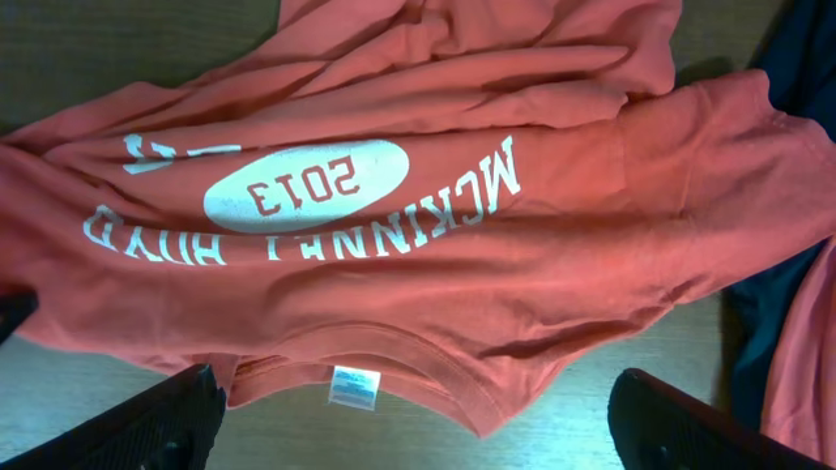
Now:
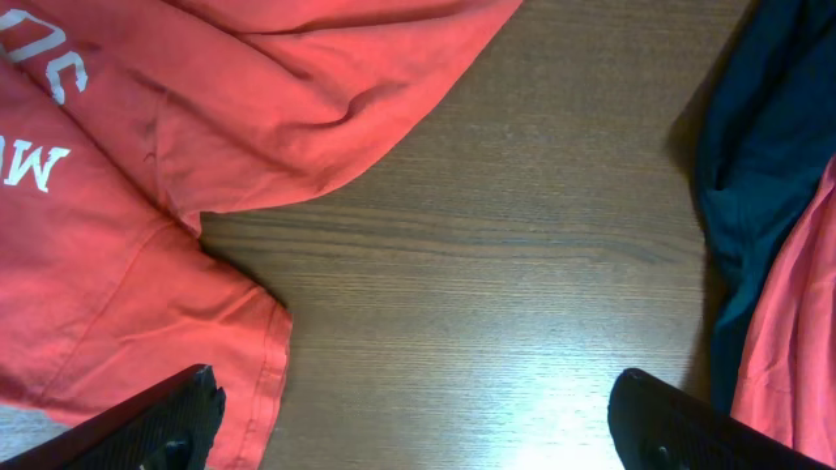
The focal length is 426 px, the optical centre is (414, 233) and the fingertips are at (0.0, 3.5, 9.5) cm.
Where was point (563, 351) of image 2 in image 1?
[580, 391]
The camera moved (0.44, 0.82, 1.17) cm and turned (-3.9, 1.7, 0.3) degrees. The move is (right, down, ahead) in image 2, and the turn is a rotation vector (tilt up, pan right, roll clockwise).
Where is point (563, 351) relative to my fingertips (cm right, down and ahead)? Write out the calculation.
Match in image 1: (580, 391)
Lens distortion: small
Corrected for the turn = (580, 391) rotated by (3.9, -1.7, -0.3) degrees = (563, 356)
Disparity in y = 356 − 351 = 5 px, too small to triangulate
Depth ≈ 32.3 cm
Right of the camera = (x − centre x) × depth ÷ focal length = (563 − 414) × 32.3 ÷ 426 = 11.3 cm
Down from the camera = (y − centre y) × depth ÷ focal length = (351 − 233) × 32.3 ÷ 426 = 8.9 cm
From the fingertips = (right, down, depth) − fingertips = (11.3, 8.9, 32.3) − (0.0, 3.5, 9.5) = (11.3, 5.4, 22.8) cm
Between the fingers? no
